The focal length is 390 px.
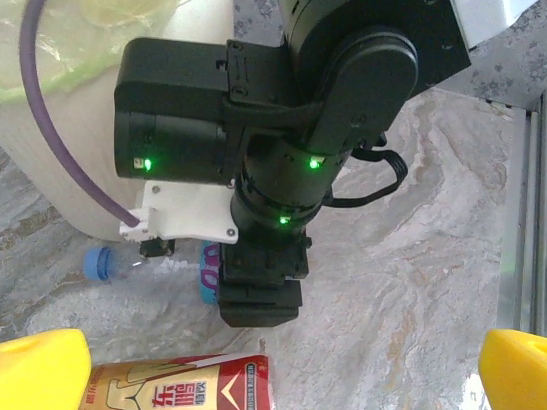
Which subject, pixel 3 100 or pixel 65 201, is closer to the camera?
pixel 3 100

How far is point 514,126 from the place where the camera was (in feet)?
1.812

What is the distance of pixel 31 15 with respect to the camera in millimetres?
204

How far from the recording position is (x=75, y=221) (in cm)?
41.1

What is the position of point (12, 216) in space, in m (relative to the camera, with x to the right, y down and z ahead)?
(-0.298, 0.013, 0.447)

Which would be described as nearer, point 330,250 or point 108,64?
point 108,64

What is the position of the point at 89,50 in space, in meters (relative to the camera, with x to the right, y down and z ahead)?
(-0.110, -0.092, 0.233)

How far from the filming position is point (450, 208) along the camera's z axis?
457mm

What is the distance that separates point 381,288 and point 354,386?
100mm

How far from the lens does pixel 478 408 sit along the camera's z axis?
32.7 cm

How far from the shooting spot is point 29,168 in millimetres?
339

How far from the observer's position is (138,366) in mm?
294

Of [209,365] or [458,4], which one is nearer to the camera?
[458,4]

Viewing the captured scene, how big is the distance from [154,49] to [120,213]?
114mm

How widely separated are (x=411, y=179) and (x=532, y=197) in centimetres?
14.9

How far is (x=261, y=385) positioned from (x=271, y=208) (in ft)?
0.432

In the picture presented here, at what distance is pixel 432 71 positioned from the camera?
6.44 inches
